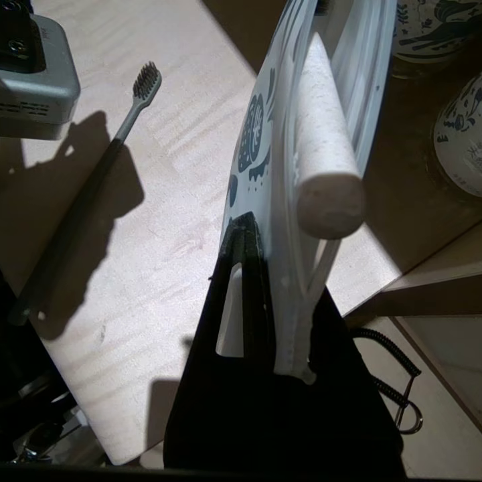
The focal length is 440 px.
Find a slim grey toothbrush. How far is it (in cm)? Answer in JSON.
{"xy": [47, 270], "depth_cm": 26.1}
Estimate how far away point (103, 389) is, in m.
0.254
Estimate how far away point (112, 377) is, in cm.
25.4
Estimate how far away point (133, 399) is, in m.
0.252
